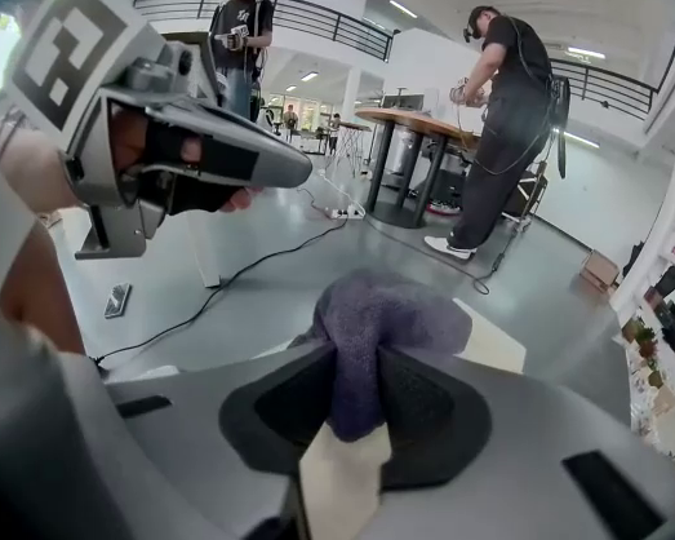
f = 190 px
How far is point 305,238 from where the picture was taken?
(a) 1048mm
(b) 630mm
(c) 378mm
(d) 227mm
a
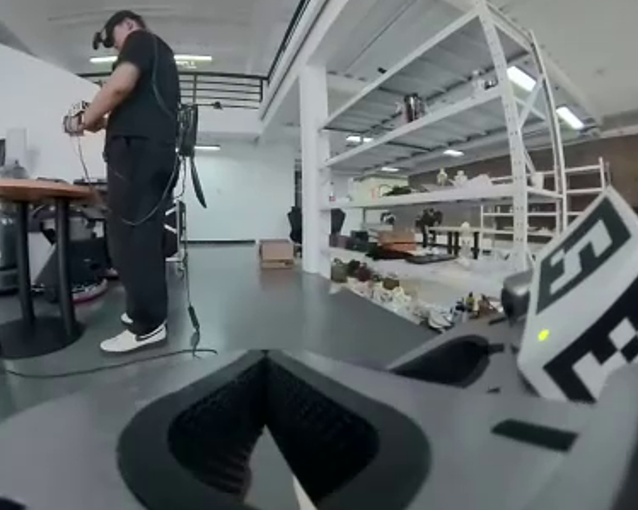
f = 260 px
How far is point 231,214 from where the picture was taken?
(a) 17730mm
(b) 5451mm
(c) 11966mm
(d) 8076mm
b
